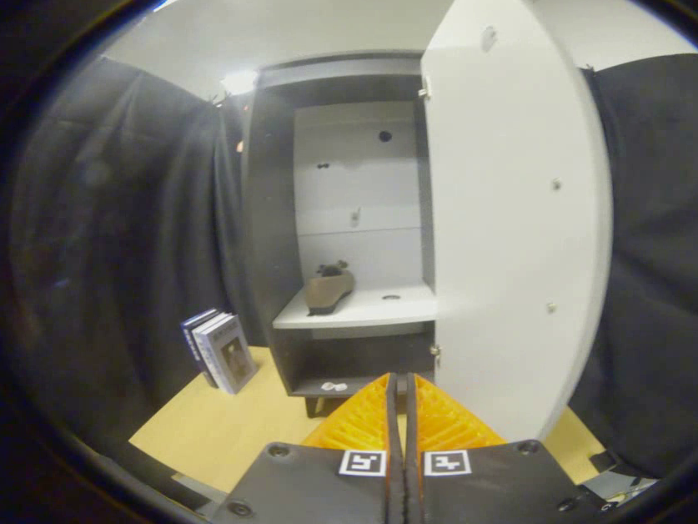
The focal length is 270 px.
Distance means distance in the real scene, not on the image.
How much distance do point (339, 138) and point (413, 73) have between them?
32.9 cm

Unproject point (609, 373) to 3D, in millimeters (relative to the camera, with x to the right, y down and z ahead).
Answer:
(998, 523, 621)

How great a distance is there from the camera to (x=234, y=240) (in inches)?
40.67

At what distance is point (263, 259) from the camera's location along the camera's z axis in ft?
1.76

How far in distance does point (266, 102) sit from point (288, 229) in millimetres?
369

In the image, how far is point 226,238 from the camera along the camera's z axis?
1027 mm

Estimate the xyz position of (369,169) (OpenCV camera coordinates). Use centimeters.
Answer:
(4.9, -29.4, 72.2)

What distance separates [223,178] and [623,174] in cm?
152.2

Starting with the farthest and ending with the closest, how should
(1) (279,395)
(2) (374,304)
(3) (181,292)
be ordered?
(3) (181,292) → (1) (279,395) → (2) (374,304)

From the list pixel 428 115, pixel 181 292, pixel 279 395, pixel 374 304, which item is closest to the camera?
pixel 428 115

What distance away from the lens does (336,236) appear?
29.93 inches

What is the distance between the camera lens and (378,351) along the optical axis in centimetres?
71.3

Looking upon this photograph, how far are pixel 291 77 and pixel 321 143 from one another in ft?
0.96

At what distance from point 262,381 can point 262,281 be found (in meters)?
0.49

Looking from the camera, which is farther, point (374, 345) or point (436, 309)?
point (374, 345)

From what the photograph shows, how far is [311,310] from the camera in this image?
547mm

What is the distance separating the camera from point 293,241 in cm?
72.9

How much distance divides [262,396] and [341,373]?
0.991 feet

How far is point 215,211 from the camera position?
1026 mm

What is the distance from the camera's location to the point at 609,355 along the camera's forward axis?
63.9 cm

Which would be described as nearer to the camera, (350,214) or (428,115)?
(428,115)

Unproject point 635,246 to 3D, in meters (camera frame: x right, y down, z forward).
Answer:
(0.910, -0.069, 0.518)

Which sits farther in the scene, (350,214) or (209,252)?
(209,252)
